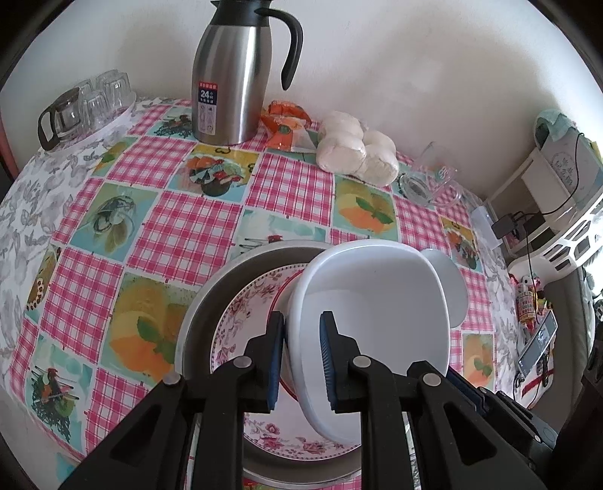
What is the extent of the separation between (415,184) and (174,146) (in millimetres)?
449

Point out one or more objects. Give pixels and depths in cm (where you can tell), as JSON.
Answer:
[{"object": "smaller white bowl", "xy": [450, 287], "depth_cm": 28.5}, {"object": "floral plate", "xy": [256, 302], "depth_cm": 20.0}, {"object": "grey metal pan", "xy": [211, 298], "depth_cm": 17.6}, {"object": "large white squarish bowl", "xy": [377, 302], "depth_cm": 15.8}, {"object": "steel thermos jug", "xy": [234, 75], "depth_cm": 24.4}, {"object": "tray", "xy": [114, 122]}]

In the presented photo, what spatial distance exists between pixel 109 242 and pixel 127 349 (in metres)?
0.14

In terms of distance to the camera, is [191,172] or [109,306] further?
[191,172]

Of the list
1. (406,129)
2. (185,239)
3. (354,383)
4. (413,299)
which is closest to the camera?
(354,383)

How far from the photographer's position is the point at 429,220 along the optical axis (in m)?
0.40

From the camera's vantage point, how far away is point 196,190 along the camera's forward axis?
29.1 centimetres

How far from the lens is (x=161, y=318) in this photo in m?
0.21

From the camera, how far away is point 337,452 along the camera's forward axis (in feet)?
0.47

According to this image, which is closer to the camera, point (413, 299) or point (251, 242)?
point (413, 299)

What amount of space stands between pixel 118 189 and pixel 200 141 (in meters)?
0.17

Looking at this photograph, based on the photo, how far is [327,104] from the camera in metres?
0.45

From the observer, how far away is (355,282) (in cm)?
15.2

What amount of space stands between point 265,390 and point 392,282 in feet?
0.37

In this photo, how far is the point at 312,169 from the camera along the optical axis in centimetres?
36.9

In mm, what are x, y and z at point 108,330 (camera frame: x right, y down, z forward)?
(-212, 79, 180)

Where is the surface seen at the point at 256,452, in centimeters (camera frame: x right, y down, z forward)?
(-3.4, 15.0, 13.0)

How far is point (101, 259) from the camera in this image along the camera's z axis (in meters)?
0.21
